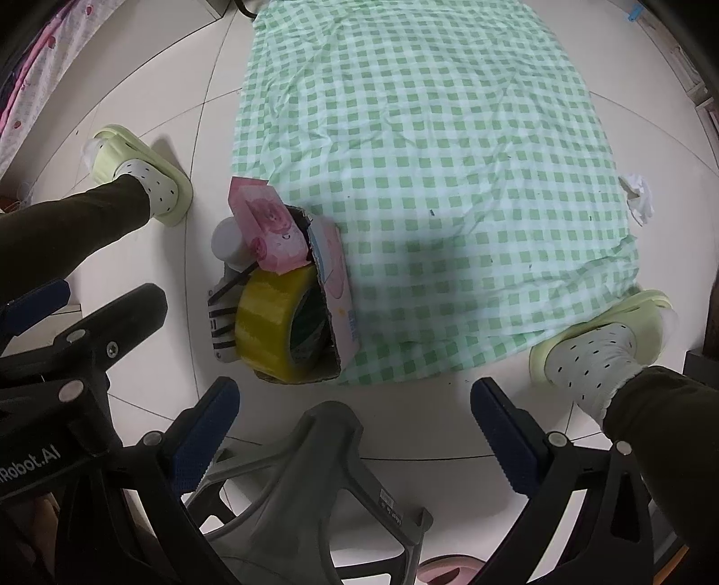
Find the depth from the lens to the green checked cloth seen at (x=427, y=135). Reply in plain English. 28.0 cm or so.
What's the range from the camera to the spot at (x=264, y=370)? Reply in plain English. It's roughly 20.3 cm from the lens.
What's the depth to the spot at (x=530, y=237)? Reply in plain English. It's about 26.9 cm away.
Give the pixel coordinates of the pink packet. (x=270, y=234)
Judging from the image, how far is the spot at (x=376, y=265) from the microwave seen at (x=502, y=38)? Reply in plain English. The camera can't see the microwave from here.
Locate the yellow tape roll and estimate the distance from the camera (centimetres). (x=279, y=324), 18.8 cm
